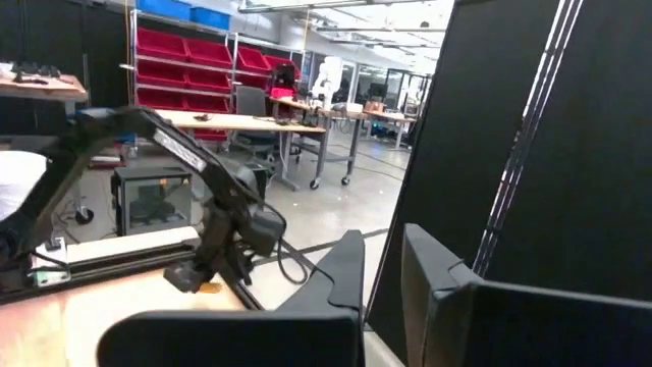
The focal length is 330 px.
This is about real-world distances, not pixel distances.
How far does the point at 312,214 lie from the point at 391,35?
139.56 inches

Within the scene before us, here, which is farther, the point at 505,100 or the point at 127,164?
the point at 127,164

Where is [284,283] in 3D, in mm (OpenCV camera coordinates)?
(-278, 644, 2155)

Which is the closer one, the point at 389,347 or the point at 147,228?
the point at 389,347

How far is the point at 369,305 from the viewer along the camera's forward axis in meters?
1.865

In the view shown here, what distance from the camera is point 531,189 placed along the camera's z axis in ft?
3.558

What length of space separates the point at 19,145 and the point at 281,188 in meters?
2.333

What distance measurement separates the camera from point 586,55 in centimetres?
95.2

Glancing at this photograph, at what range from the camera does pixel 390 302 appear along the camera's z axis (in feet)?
5.641

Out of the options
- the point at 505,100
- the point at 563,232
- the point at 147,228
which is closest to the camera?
the point at 563,232

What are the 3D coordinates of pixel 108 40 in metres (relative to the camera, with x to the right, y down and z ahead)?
(-2.407, -1.596, 3.591)

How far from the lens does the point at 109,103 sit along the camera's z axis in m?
3.717

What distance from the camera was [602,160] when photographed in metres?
0.922

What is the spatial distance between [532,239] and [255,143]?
3.513m

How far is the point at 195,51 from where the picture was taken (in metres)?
4.151

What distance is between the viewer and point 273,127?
341.7cm

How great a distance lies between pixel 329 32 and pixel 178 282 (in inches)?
214.21

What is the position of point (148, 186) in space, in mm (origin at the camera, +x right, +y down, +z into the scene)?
(-1222, 5, 2239)

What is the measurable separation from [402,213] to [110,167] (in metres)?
3.093

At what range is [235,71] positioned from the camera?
4504 millimetres

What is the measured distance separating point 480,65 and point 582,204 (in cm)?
59.8

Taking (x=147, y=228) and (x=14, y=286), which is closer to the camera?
(x=14, y=286)

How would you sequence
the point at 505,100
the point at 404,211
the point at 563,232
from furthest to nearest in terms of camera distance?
the point at 404,211, the point at 505,100, the point at 563,232
